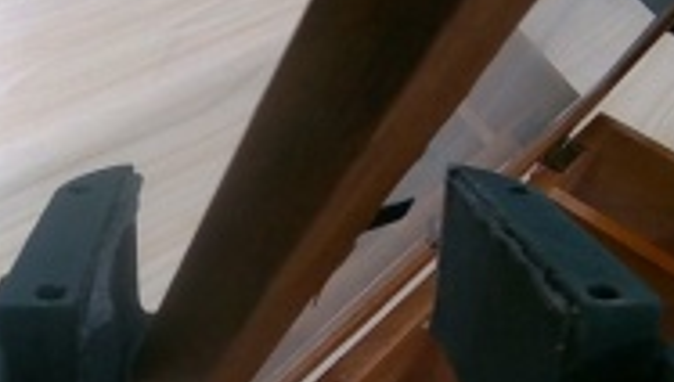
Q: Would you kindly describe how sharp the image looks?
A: Somewhat blurry and low resolution.
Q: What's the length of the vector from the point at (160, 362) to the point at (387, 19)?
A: About 1.8 in
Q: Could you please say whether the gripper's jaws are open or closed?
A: Open.
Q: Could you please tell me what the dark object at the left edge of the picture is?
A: It appears to be one of the gripper's fingers.
